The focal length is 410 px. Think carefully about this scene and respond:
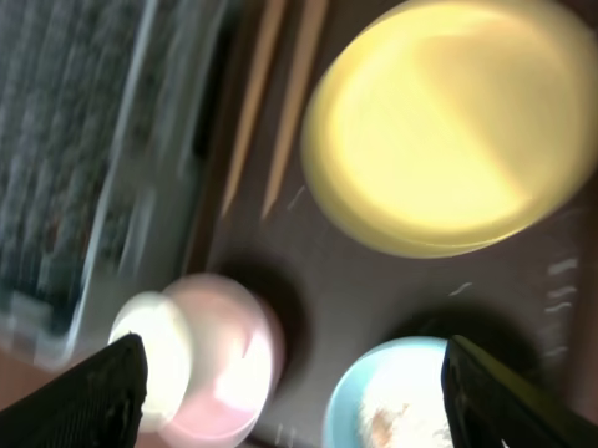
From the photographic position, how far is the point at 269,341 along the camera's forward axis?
0.292 m

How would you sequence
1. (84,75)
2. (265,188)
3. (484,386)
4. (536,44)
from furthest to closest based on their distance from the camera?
1. (84,75)
2. (265,188)
3. (536,44)
4. (484,386)

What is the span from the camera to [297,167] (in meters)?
0.340

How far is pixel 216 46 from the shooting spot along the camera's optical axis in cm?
36.3

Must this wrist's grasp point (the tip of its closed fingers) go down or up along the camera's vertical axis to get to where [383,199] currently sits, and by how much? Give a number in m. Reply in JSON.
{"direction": "up", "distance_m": 0.053}

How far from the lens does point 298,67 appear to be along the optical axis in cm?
34.7

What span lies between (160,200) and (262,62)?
151mm

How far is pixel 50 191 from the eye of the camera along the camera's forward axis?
44.3 centimetres

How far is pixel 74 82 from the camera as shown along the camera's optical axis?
1.467ft

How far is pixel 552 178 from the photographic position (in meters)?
0.262

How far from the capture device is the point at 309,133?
0.329 m

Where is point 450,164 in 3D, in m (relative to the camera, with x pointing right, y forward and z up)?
(0.108, 0.292, 0.042)

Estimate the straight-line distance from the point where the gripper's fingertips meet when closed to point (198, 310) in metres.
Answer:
0.208

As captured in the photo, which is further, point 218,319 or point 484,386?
point 218,319

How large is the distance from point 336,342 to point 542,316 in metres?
0.139

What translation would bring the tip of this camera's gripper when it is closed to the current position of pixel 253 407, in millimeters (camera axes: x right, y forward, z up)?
(-29, 184, -93)

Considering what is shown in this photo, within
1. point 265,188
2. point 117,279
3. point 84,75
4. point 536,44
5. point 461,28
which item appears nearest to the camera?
point 536,44

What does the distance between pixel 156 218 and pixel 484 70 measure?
275 mm

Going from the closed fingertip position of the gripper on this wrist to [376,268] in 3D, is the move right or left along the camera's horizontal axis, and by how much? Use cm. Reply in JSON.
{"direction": "right", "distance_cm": 6.1}

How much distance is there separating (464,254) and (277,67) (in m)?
0.221

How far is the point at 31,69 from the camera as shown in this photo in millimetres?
477

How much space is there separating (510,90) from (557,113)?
3.5cm

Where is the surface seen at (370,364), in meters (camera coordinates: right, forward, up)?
(0.049, 0.277, -0.096)

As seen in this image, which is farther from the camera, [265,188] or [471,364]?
[265,188]

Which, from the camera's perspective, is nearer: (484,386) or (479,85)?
(484,386)

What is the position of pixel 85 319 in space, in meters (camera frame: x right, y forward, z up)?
(-0.155, 0.289, -0.069)

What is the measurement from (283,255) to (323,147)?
0.308 feet
